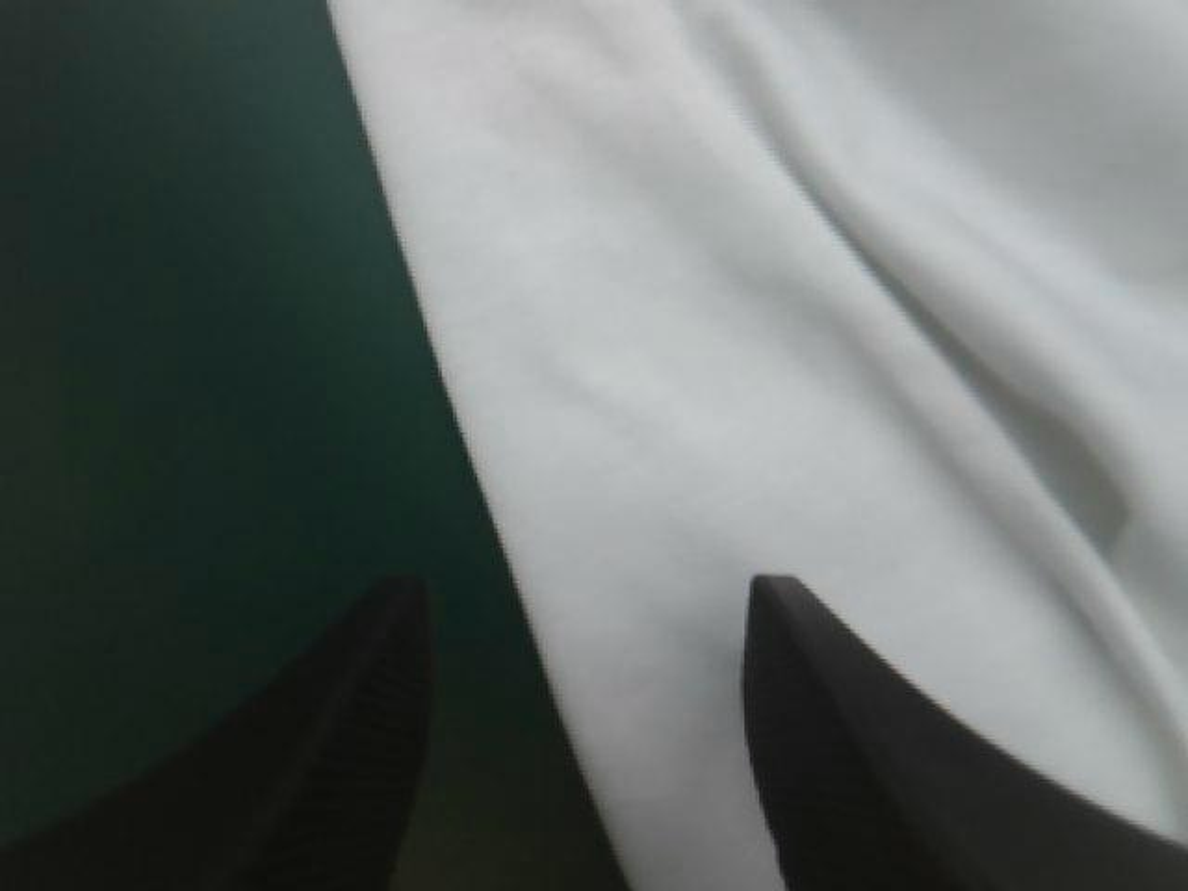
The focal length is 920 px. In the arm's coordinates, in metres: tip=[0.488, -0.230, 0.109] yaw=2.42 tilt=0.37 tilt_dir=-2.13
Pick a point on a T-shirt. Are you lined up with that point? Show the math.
T-shirt: at (780, 372)
Spot straight below the gripper: (604, 609)
Error right in the image ~ 0.027 m
Error up in the image ~ 0.034 m
Image right, in the arm's axes = (cos(yaw), sin(yaw)) = (cos(2.42), sin(2.42)) = (-0.751, 0.661)
Image up, in the arm's axes = (-sin(yaw), cos(yaw)) = (-0.661, -0.751)
Move = error right * image right + error up * image up = 0.027 * (-0.751, 0.661) + 0.034 * (-0.661, -0.751) = (-0.043, -0.008) m
Goal = tip + move = (0.488, -0.230) + (-0.043, -0.008) = (0.445, -0.238) m
Length of the move = sqrt((-0.043)**2 + (-0.008)**2) = 0.044 m
Lined up (within 0.02 m)? 0.044 >= 0.02, so no
